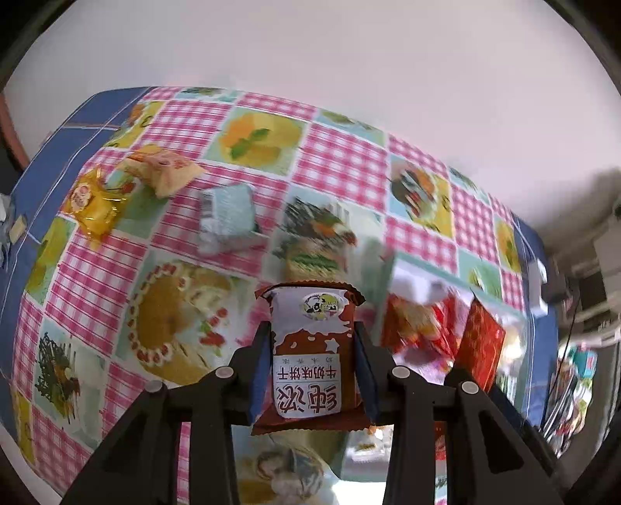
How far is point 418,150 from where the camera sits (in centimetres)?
35.1

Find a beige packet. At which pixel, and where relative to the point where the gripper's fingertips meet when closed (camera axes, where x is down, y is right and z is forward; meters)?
[163,171], offset (-0.132, -0.149, 0.067)

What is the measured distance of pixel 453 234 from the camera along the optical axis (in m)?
0.307

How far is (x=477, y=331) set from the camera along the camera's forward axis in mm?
126

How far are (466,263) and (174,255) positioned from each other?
0.374 meters

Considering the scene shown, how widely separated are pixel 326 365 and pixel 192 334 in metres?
0.142

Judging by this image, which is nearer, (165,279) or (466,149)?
(165,279)

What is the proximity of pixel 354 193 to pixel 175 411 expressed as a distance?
283 mm

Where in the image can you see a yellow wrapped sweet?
(93, 202)

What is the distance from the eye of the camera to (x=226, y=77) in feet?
0.957

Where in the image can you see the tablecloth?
[186,128]

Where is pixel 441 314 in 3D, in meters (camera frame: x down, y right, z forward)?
(0.045, 0.124, 0.198)

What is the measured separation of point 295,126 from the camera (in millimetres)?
301

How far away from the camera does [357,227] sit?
268 millimetres

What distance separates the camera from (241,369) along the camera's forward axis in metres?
0.079

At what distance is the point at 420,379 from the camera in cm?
6.9

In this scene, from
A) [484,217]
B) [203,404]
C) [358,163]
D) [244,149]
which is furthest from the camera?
[484,217]

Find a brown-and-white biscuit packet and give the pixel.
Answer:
[311, 350]

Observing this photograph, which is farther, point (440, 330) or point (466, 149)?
point (466, 149)

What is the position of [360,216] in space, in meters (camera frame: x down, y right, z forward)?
(-0.060, 0.060, 0.275)

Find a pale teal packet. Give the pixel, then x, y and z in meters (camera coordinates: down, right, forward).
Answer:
(227, 216), at (-0.046, -0.075, 0.207)

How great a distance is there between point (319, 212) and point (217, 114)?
0.222 metres
